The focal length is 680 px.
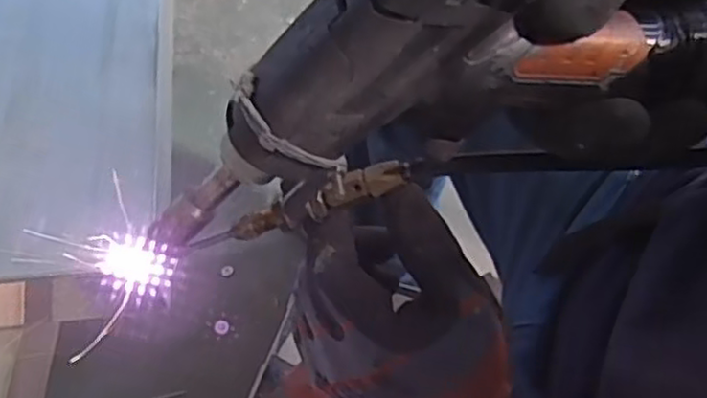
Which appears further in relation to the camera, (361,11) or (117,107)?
(117,107)

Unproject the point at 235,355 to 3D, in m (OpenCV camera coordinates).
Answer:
(-0.169, 0.224, 0.971)

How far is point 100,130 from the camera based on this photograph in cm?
37.2

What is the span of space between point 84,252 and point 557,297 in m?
0.294

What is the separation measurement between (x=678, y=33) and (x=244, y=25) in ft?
3.852

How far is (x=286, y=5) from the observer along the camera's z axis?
137.3 centimetres

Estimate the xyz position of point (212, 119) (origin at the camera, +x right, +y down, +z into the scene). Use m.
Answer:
(-0.249, -0.141, 1.200)

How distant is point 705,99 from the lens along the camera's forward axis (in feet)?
0.847

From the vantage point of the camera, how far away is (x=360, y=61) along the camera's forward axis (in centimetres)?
21.7

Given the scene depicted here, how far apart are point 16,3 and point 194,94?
0.804 m

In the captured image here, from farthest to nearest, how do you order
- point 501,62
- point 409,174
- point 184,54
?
point 184,54, point 409,174, point 501,62

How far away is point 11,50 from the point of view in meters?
0.405

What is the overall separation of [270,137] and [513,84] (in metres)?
0.089

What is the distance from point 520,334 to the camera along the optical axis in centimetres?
45.0

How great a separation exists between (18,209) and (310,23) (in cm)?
20.2

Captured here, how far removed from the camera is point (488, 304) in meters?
0.314

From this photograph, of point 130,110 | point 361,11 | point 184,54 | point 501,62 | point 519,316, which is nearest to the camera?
point 361,11

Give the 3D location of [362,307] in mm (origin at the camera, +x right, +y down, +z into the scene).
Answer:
(4, 48, 303)

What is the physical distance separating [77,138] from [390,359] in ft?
0.680

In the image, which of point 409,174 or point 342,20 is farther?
point 409,174

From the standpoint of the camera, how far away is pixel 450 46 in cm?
21.6

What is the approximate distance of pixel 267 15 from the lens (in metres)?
1.360

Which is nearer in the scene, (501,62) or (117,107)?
(501,62)
